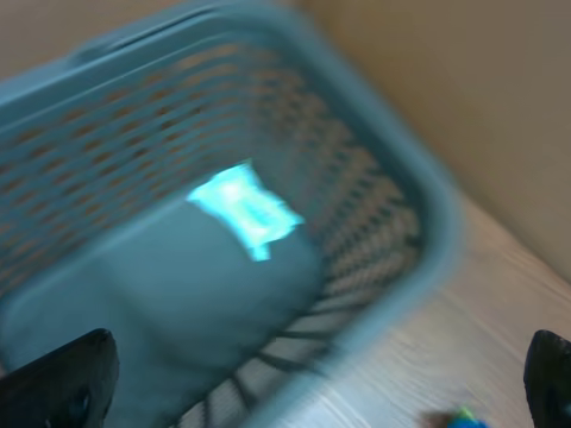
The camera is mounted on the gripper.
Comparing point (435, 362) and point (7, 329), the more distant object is point (435, 362).
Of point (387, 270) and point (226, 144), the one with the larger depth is point (226, 144).
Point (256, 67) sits 38 cm from the camera.
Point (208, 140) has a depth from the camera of 48 cm.
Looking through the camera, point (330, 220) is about 47 cm away.
